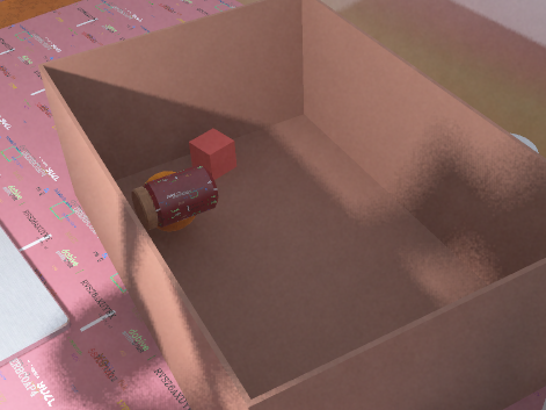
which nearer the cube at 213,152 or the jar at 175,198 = the jar
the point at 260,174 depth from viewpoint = 1.11m
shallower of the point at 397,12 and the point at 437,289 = the point at 437,289
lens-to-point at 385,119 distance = 1.00m
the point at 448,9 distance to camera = 1.30m
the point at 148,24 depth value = 1.51m
